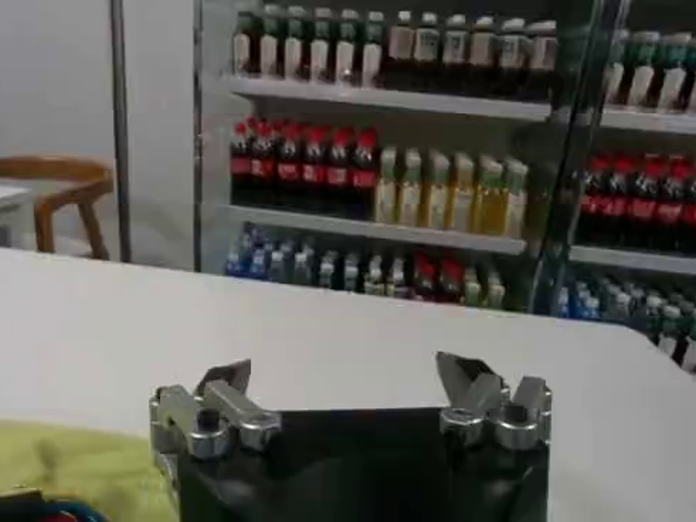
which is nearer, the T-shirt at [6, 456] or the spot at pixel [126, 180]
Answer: The T-shirt at [6, 456].
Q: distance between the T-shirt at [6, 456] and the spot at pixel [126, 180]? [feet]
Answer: My estimate is 6.3 feet.
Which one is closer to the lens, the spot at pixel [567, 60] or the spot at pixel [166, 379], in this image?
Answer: That's the spot at pixel [166, 379].
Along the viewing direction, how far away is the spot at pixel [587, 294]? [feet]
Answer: Around 4.6 feet.
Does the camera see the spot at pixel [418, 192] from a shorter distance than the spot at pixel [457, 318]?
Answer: no
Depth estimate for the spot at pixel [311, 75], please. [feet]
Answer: That's 4.3 feet.
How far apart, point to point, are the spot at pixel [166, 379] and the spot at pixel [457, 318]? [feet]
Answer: Straight line: 1.2 feet.
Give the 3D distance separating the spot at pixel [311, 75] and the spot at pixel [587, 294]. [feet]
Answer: It comes to 3.3 feet.
